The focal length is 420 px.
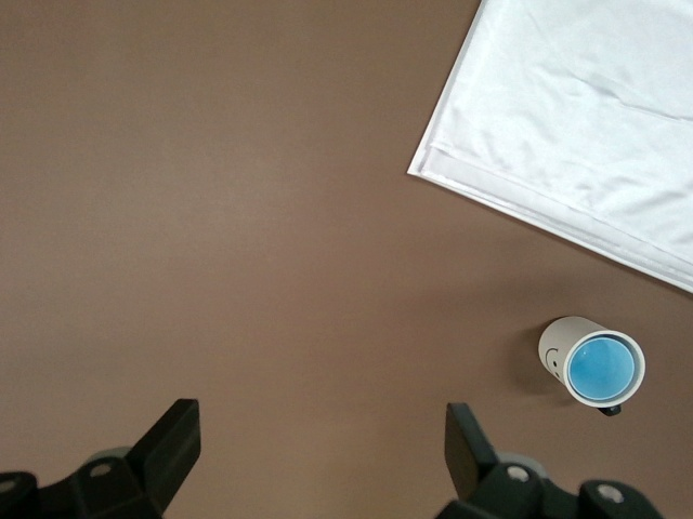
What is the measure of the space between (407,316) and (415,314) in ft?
0.035

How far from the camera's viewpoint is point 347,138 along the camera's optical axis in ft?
1.799

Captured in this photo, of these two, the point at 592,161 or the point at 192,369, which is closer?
the point at 592,161

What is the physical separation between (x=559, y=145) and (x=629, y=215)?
13.2 cm

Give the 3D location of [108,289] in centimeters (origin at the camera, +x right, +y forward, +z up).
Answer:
(-33.7, 58.3, -3.5)

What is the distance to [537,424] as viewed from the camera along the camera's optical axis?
0.592m

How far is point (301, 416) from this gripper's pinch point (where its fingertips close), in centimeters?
46.7

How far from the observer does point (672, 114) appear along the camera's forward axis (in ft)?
1.737

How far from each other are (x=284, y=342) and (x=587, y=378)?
39.5 cm

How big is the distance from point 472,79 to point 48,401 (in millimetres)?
743

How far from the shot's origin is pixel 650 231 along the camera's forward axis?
548 millimetres

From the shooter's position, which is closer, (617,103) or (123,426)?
(617,103)

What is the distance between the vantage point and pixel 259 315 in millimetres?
582

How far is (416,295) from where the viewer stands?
572 mm

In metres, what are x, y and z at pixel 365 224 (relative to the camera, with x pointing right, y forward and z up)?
(0.021, 0.562, 0.053)

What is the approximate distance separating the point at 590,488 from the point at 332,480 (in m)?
0.583

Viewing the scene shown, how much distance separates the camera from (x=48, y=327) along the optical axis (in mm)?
593

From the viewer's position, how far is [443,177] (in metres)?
0.545

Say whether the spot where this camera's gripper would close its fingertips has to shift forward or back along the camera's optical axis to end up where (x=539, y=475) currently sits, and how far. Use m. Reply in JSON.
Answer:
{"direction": "back", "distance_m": 0.057}

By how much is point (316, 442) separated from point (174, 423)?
51.8 centimetres

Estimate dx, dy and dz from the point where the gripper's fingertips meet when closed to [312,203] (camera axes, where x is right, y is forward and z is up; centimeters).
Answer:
(-4.0, 39.6, 14.3)

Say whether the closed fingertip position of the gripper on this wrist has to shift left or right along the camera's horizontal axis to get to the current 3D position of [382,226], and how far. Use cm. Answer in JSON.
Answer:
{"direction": "right", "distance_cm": 5.4}

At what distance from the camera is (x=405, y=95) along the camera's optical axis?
1.768 feet

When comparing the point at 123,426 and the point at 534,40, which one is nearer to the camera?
the point at 534,40

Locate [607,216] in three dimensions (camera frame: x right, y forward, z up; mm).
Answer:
(339, 546, 62)
